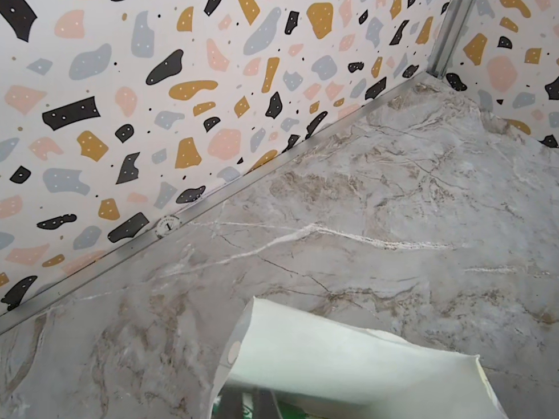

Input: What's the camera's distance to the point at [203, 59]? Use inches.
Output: The depth is 17.1 in.
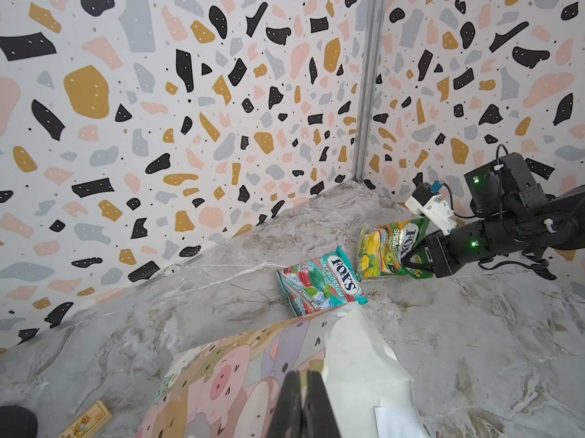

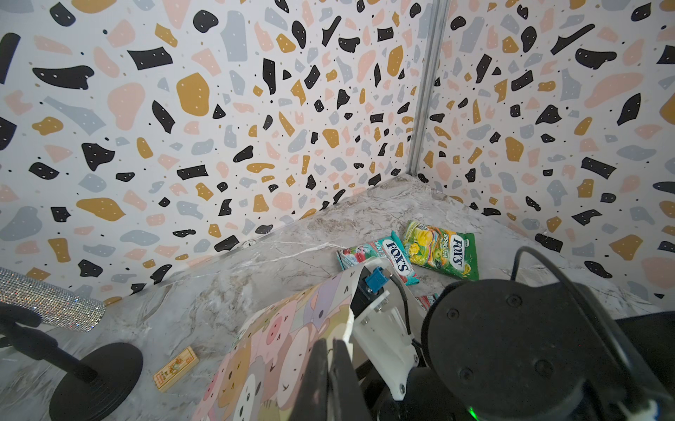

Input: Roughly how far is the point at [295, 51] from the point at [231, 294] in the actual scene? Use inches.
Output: They're about 19.3 in apart.
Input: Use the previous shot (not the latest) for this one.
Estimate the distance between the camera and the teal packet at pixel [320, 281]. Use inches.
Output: About 19.4 in.
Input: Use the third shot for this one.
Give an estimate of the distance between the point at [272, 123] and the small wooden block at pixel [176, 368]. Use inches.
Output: My estimate is 18.5 in.
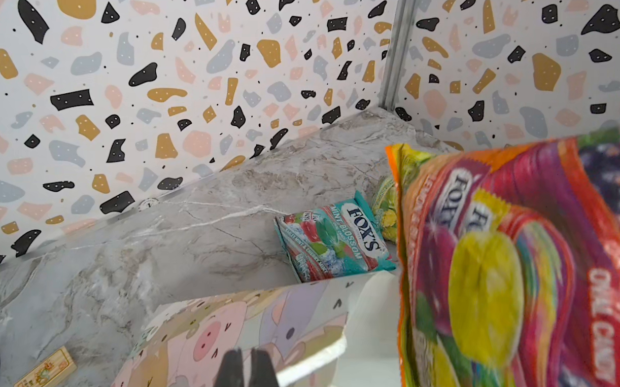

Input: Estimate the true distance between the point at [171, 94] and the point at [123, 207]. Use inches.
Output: Approximately 8.5 in.
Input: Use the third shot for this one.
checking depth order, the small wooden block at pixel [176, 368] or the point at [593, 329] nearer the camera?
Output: The point at [593, 329] is closest.
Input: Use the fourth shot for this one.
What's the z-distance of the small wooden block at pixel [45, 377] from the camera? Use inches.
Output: Approximately 13.7 in.
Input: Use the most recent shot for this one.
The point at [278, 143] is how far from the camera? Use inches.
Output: Somewhere near 29.4 in.
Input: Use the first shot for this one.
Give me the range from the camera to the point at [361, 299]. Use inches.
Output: 19.0 in.
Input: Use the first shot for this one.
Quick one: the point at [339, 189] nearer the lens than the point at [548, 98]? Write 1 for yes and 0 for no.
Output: 1
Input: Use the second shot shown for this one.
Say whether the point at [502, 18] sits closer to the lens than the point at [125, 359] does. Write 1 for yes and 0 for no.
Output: 0
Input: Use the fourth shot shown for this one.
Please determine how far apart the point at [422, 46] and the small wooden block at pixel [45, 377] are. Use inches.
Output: 33.6 in or so.
